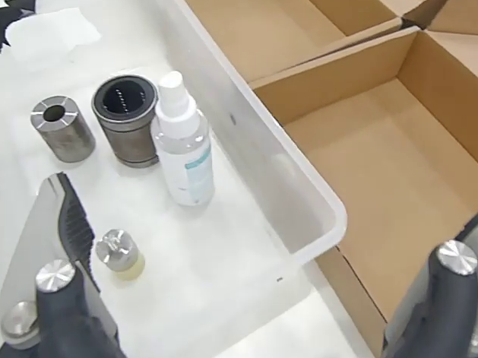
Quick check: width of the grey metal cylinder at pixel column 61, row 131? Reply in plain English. About 1.4 in.
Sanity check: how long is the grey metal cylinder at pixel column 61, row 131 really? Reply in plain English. I'd say 2.4 in.
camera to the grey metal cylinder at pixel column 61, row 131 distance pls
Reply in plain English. It's about 11.7 in away.
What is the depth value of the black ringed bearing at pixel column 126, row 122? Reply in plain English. Maybe 11.0 in.
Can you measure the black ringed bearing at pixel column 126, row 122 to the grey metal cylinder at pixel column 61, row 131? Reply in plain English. roughly 2.5 in
